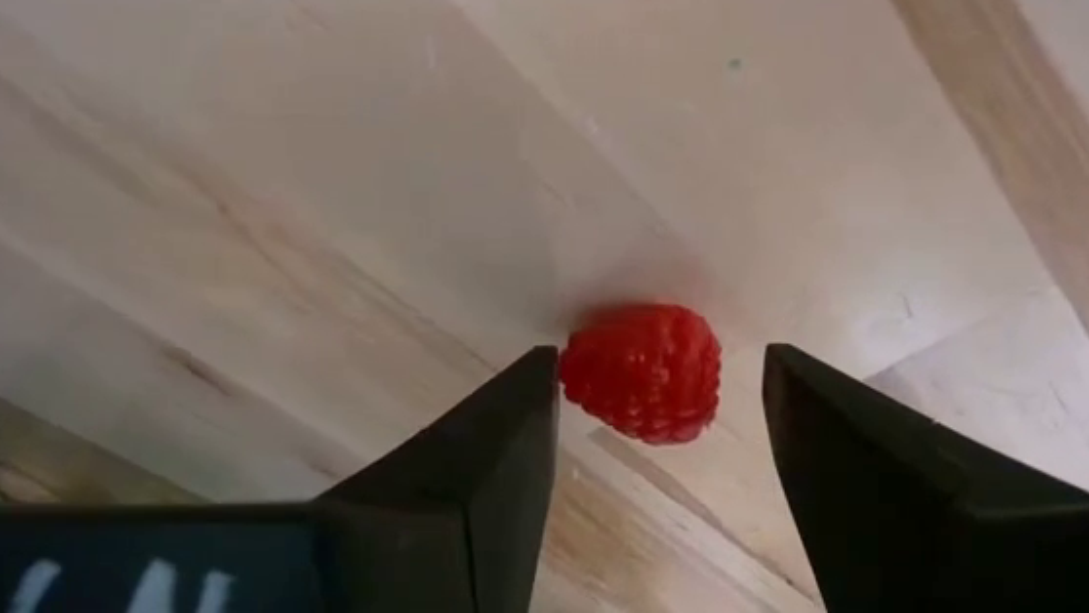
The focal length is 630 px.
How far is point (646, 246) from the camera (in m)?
0.10
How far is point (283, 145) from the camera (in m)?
0.10
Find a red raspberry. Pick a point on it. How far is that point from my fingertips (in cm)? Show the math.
Where the fingertips would meet: at (669, 371), depth ≈ 10.9 cm
Red raspberry: at (641, 373), depth ≈ 10.6 cm
Forward = object depth − fingertip depth = 10.6 − 10.9 = -0.3 cm
Right of the fingertips ≈ -0.5 cm
Down from the fingertips ≈ 0.0 cm
Distance = √(forward² + right² + down²) = √((-0.3)² + (-0.5)² + 0.0²) = 0.6 cm
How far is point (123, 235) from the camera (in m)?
0.11
